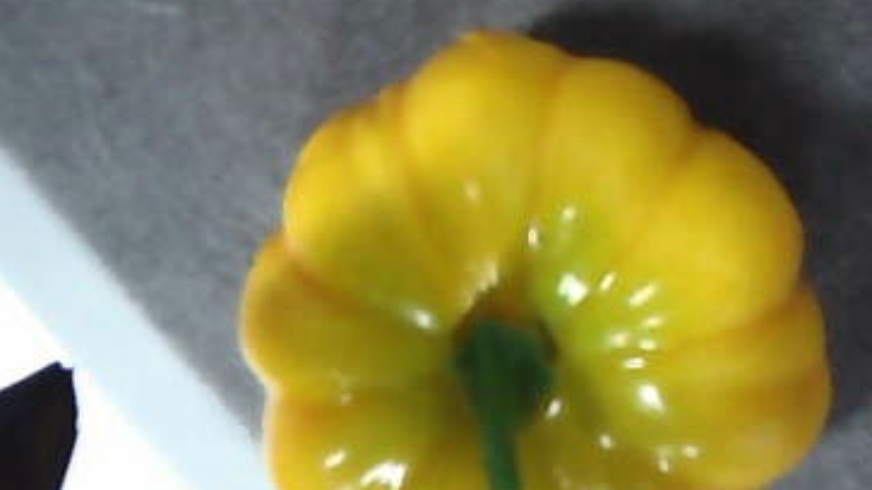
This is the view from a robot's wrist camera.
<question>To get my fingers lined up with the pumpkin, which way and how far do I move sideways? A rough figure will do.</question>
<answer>6 millimetres right</answer>
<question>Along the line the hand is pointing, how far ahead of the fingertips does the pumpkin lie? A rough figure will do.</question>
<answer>12 millimetres</answer>
